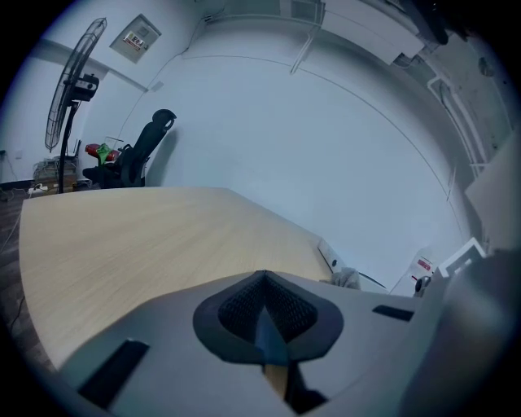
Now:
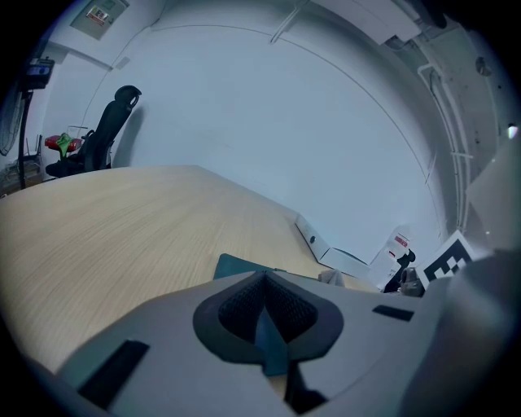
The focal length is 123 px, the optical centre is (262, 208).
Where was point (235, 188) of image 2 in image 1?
[262, 211]
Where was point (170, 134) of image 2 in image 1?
[203, 158]
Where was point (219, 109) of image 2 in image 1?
[248, 138]
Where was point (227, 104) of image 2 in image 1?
[255, 134]
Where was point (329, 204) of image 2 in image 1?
[351, 228]
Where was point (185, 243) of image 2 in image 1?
[229, 259]
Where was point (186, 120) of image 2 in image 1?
[218, 147]
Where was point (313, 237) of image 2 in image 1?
[334, 260]
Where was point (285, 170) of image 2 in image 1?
[308, 195]
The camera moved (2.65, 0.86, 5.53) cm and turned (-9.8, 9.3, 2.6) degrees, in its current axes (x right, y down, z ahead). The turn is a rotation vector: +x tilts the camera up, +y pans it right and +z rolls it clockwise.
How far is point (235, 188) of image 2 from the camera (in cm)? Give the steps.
Same point in image 1: (262, 211)
Lens distortion: small
Corrected for the turn = (262, 211) rotated by (9.8, -9.3, -2.6) degrees = (241, 190)
Parallax in x = 241 - 235 = 6 px, too small to triangulate
Estimated depth ≈ 68.1 cm
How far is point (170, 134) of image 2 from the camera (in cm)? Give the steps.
Same point in image 1: (203, 158)
Lens distortion: too large to triangulate
Estimated depth ≈ 74.2 cm
